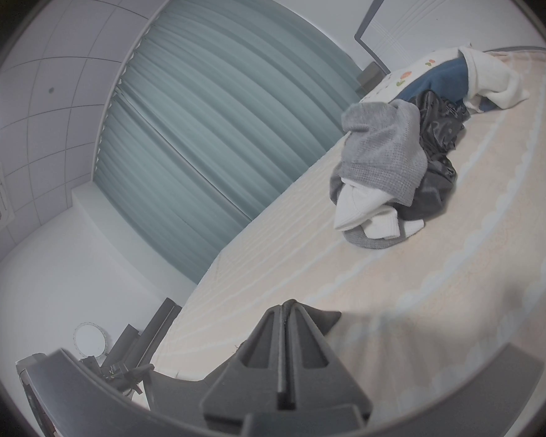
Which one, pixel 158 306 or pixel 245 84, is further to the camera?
pixel 158 306

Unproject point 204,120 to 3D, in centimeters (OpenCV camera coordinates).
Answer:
(-65.2, -91.7, 131.7)

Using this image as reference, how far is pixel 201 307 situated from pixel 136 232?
7.555ft

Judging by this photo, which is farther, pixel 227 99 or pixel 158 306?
pixel 158 306

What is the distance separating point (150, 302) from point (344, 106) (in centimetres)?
318.7

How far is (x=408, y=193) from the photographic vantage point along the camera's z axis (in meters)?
0.129

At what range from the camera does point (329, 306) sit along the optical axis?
18.0cm

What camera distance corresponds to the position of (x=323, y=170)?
0.704m

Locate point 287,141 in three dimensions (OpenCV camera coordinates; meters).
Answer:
(0.120, -0.658, 1.295)

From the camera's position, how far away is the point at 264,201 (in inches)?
61.37

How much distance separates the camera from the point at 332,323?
15.0cm

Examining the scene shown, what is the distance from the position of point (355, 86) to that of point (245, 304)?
1656 millimetres

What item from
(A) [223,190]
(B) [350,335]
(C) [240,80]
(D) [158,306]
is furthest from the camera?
(D) [158,306]

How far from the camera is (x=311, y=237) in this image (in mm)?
351

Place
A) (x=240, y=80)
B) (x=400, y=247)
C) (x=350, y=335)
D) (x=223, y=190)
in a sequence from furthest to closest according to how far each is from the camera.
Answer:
1. (x=223, y=190)
2. (x=240, y=80)
3. (x=400, y=247)
4. (x=350, y=335)

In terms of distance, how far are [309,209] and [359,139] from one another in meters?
0.333

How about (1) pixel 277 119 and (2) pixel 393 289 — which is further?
(1) pixel 277 119

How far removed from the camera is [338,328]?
0.146m

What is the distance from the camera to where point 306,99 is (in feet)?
3.721

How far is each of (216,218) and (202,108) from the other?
1115 mm

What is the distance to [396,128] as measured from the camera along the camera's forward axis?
141 mm

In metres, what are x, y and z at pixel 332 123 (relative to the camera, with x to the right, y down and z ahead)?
(0.488, -0.795, 1.178)

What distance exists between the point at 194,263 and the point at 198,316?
5.857 feet
